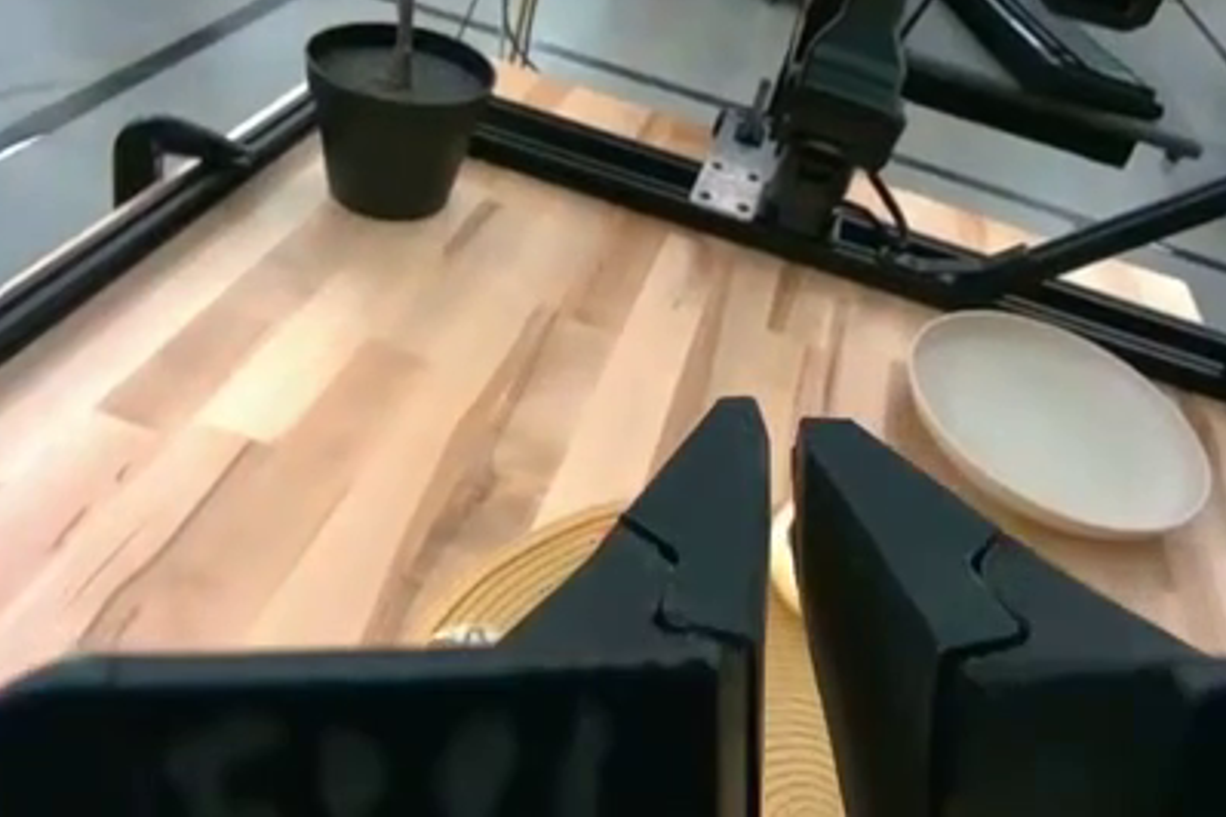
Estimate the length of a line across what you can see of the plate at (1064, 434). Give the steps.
Real size ≈ 19.8 cm
Edge pixels: (910, 366), (1210, 494)
Size in the image = √((1210 − 910)² + (494 − 366)²) = 326 px
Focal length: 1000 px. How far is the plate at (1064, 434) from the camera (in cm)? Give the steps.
Depth = focal length × real size ÷ size in the image = 1000 × 19.8 ÷ 326 = 60.7 cm
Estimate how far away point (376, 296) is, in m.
0.60
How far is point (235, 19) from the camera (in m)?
2.76
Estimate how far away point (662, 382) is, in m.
0.60
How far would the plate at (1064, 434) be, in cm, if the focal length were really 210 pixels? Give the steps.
Depth = focal length × real size ÷ size in the image = 210 × 19.8 ÷ 326 = 12.8 cm
